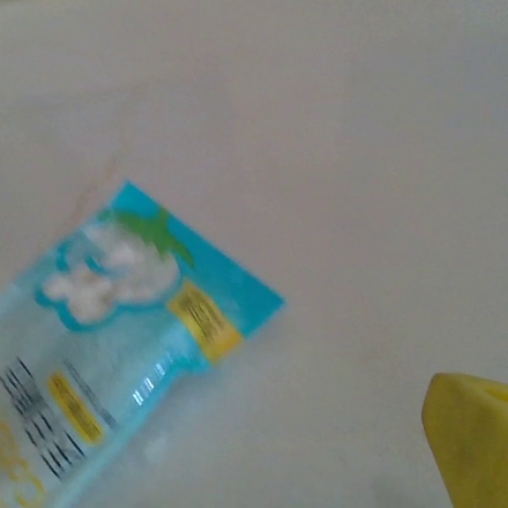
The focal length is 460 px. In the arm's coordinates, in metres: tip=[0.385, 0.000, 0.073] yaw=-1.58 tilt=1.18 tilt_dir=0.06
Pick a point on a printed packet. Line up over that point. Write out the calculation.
Printed packet: at (133, 305)
Where the gripper would land: (227, 471)
Offset right in the image ~ -0.027 m
Offset up in the image ~ 0.051 m
Image right, in the arm's axes = (cos(yaw), sin(yaw)) = (cos(-1.58), sin(-1.58)) = (-0.009, -1.000)
Image up, in the arm's axes = (-sin(yaw), cos(yaw)) = (1.000, -0.009)
Move = offset right * image right + offset up * image up = -0.027 * (-0.009, -1.000) + 0.051 * (1.000, -0.009) = (0.051, 0.027) m
Target = tip + move = (0.385, 0.000) + (0.051, 0.027) = (0.436, 0.027) m
Distance to move = sqrt(0.051**2 + 0.027**2) = 0.058 m
Lined up already (within 0.02 m)? 0.058 >= 0.02, so no
